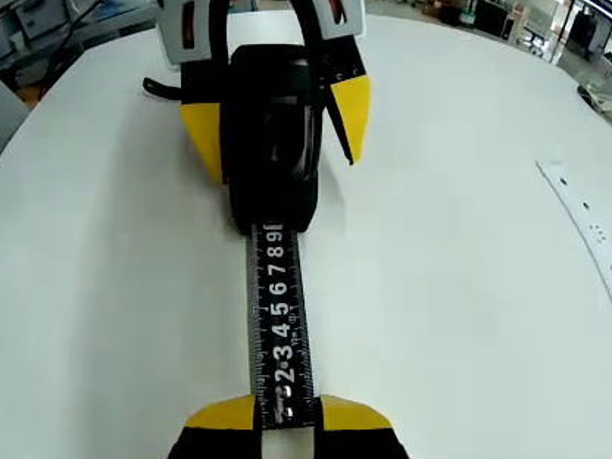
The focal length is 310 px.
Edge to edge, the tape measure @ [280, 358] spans 2.4 cm.
